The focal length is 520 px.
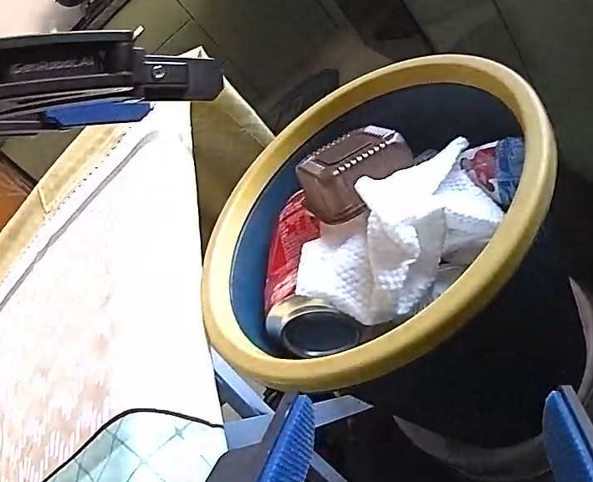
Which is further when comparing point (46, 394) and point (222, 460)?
point (46, 394)

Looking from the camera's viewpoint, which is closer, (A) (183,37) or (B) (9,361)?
(B) (9,361)

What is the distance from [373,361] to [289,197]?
0.20 metres

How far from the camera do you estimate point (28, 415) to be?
0.32 meters

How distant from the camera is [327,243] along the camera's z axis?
0.29m

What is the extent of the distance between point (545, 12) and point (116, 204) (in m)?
0.56

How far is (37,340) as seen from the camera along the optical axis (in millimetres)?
374

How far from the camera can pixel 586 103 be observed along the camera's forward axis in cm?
65.1

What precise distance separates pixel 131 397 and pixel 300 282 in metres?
0.11

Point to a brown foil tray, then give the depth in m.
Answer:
(347, 182), 0.285 m

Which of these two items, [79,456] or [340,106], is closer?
[79,456]

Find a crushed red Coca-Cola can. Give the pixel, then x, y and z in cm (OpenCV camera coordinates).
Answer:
(313, 325), at (0.9, 4.7, 29.1)

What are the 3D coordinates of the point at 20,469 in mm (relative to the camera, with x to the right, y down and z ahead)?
(-195, 143, 287)

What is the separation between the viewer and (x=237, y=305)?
32.5 centimetres

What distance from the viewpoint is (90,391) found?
0.883ft

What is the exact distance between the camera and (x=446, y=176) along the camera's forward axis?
0.27 m

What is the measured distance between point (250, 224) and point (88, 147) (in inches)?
11.55

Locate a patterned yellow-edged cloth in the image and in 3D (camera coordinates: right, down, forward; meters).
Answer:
[91,311], at (-0.138, 0.043, 0.321)

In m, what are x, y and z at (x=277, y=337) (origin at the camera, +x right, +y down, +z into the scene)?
(-0.012, 0.056, 0.302)

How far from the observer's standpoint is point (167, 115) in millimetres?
479
